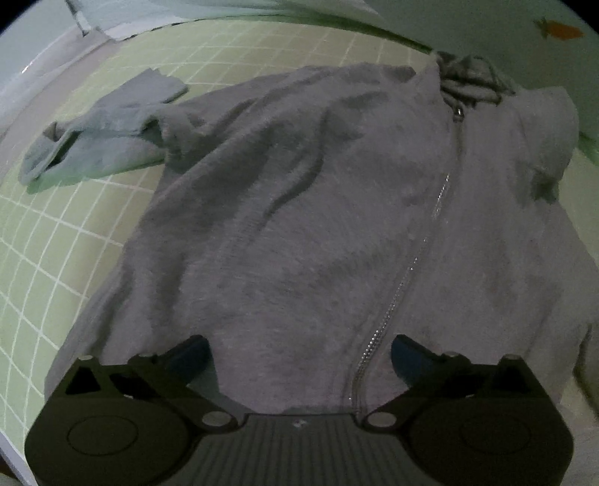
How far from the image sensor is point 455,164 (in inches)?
8.09

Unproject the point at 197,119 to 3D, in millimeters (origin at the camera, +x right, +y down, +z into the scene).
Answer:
(-93, -133, 205)

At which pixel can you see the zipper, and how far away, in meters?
(408, 274), 0.175 meters

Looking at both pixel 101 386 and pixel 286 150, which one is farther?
pixel 286 150

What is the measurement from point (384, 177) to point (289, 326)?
0.130 meters

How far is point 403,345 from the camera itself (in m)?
0.122

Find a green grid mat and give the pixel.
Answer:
(45, 239)

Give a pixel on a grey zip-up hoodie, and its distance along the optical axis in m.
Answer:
(299, 209), 0.189 m

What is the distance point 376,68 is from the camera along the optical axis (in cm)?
24.2

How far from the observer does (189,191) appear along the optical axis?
0.179 metres

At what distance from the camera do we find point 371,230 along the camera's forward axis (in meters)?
0.184

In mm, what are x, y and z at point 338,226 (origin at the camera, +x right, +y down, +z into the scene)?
(22, -31, 184)

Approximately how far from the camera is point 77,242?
18.0 centimetres

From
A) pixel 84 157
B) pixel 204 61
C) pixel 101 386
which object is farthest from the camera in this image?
pixel 204 61

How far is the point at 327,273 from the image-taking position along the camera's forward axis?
6.81 inches

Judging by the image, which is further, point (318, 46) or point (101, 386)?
point (318, 46)

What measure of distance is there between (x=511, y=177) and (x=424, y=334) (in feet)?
0.598

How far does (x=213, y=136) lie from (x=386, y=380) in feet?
0.706

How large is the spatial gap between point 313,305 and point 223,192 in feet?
0.328

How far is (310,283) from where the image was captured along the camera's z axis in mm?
171
